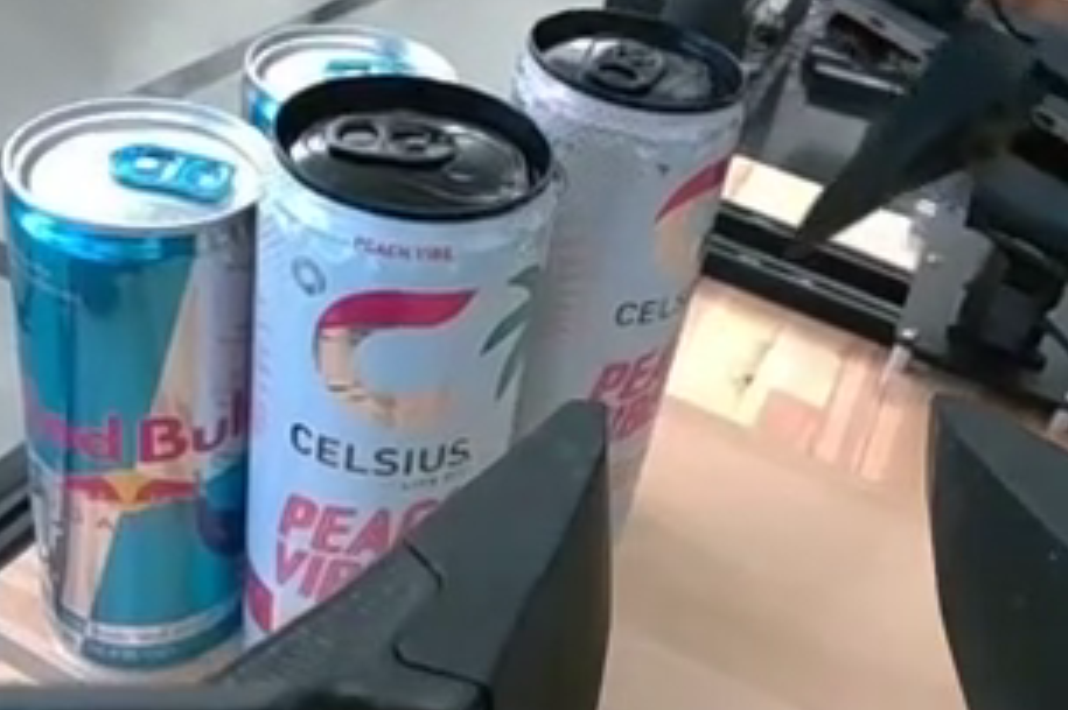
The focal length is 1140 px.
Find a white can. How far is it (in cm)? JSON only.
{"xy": [411, 194], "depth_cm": 20.2}
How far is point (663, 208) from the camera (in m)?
0.252
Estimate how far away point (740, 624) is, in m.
0.332
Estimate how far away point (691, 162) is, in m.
0.249
